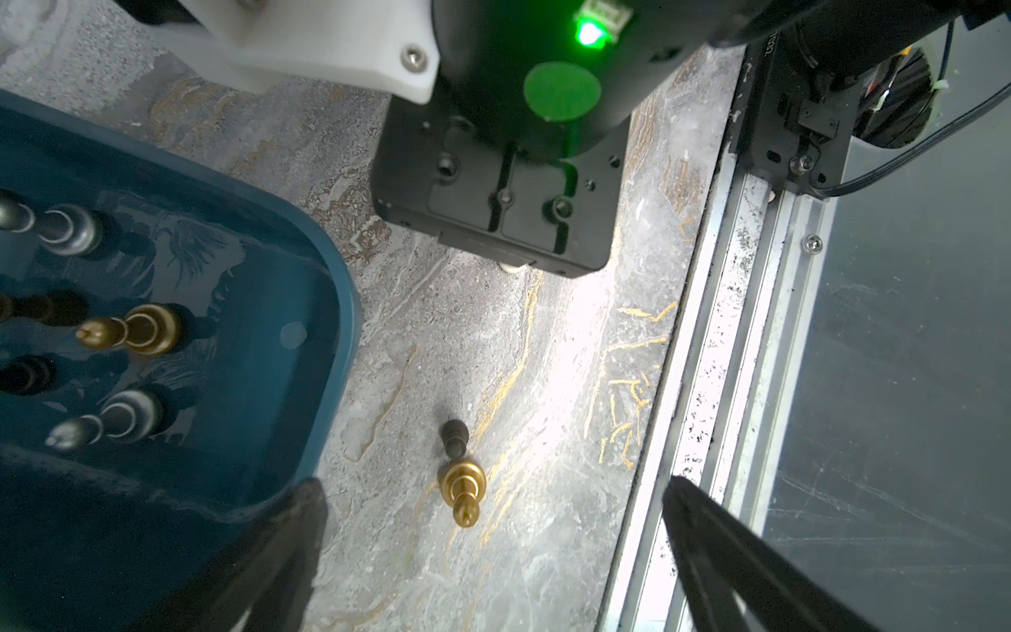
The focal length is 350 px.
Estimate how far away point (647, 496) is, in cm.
21.8
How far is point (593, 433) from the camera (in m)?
0.215
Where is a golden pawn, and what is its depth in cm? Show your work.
Pixel: (461, 481)
Opposite edges: (441, 474), (484, 474)
Apparent size = 484 − 441 = 43 px
Actual size ≈ 2.4 cm
Depth = focal length × actual size / apparent size = 350 × 2.4 / 43 = 19.5 cm
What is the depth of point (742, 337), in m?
0.229
